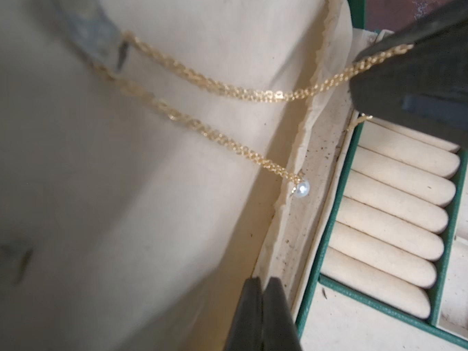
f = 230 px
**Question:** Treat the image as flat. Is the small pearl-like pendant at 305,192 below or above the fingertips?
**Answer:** Above.

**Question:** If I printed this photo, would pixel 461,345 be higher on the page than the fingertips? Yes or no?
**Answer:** No.

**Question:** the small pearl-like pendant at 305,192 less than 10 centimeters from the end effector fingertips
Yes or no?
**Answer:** Yes.

